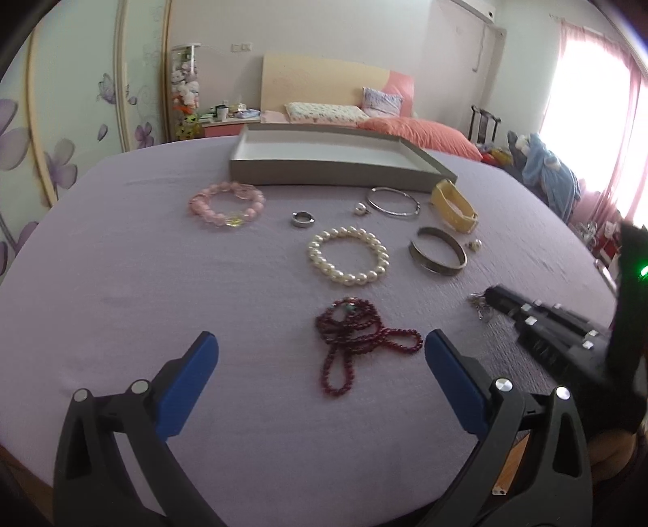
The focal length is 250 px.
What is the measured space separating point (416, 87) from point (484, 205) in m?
2.53

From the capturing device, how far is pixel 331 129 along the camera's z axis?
1.446 ft

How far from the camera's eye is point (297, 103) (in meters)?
1.84

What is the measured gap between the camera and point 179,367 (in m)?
0.07

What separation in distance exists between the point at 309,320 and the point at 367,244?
0.329 feet

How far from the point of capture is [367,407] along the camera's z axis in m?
0.12

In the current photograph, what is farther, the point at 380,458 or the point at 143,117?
the point at 143,117

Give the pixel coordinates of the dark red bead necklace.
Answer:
[357,334]

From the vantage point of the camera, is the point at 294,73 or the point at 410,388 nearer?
the point at 410,388

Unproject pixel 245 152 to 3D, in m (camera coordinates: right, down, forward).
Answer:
(-0.128, -0.185, 0.367)

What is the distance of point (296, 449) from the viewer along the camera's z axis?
0.338 feet

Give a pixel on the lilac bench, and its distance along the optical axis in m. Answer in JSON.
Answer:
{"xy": [121, 283], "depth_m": 0.157}

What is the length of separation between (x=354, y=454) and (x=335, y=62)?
2470mm

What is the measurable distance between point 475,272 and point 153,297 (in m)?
0.29

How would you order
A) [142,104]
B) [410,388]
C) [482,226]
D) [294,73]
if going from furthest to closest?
[294,73], [142,104], [482,226], [410,388]

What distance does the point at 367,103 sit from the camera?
6.324ft

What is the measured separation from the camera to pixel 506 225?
322 mm

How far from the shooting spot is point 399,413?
12.3cm

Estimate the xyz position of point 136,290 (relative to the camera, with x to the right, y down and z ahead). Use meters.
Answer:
(-0.148, 0.020, 0.157)
